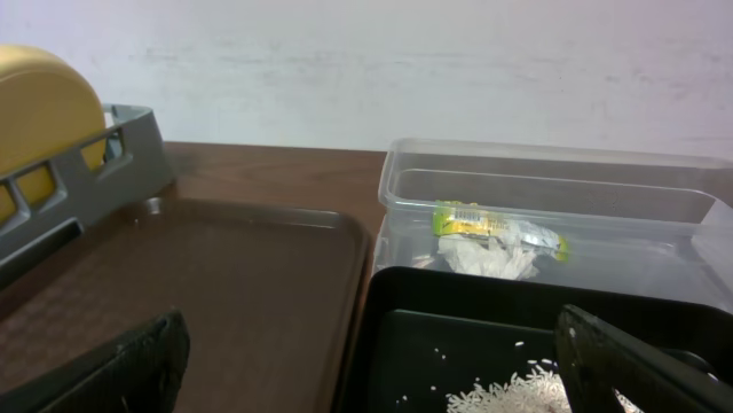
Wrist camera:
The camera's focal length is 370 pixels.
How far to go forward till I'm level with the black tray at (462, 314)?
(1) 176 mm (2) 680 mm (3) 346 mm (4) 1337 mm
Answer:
1
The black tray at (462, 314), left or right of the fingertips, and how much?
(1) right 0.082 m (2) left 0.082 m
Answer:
1
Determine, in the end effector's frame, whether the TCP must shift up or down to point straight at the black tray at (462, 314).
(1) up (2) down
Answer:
2
